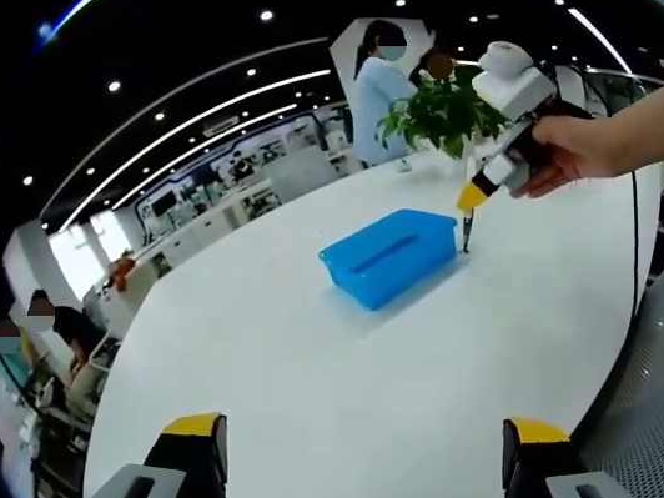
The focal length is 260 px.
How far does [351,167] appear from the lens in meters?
3.85

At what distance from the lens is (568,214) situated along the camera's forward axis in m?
0.33

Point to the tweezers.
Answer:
(466, 231)

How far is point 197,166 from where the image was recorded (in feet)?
15.79

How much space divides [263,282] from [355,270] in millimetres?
202

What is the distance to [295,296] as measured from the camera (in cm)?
41.0

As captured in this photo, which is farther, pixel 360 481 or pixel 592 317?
pixel 592 317

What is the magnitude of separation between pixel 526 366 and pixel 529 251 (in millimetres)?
195

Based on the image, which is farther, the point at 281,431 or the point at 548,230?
the point at 548,230

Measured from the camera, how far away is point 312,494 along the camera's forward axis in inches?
5.35

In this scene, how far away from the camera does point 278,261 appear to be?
1.851 ft

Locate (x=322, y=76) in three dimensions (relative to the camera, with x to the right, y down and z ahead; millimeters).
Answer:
(-303, -3444, 4430)

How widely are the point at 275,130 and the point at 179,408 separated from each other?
5442mm

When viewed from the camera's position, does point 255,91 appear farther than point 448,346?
Yes

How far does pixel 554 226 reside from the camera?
316 mm

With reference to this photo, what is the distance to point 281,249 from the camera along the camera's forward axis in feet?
2.07

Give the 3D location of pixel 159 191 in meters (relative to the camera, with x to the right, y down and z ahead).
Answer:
(-3.694, -1.356, 4.660)

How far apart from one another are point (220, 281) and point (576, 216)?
2.549ft
